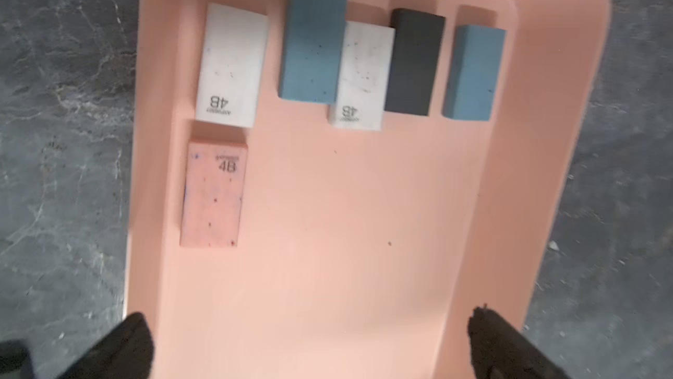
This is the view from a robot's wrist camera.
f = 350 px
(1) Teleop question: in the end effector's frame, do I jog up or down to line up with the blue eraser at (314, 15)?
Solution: In the end effector's frame, pointing straight at the blue eraser at (314, 15) requires the gripper to move up.
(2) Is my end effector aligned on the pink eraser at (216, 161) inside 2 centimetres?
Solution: No
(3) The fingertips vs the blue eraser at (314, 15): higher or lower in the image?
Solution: In the image, the fingertips appear lower than the blue eraser at (314, 15).
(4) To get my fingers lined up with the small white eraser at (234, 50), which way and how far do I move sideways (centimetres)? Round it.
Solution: For the small white eraser at (234, 50): 3 centimetres left.
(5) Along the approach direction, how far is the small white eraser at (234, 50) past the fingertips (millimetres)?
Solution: 76 millimetres in the pointing direction.
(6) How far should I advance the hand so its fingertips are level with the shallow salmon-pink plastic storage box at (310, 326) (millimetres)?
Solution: That'd be 62 millimetres.
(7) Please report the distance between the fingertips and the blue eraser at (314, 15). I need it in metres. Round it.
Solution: Something like 0.11 metres.
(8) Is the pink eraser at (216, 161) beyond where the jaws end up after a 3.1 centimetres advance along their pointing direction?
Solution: Yes
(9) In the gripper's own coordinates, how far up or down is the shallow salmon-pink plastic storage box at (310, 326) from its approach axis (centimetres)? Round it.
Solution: For the arm to point straight at the shallow salmon-pink plastic storage box at (310, 326), its up/down shift in the end effector's frame is 8 centimetres down.
